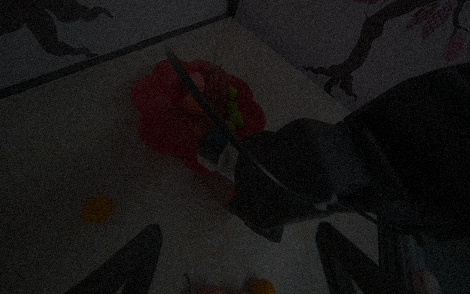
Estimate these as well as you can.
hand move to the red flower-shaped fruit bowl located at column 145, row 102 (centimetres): left 15.7, then up 1.4, then forward 22.3
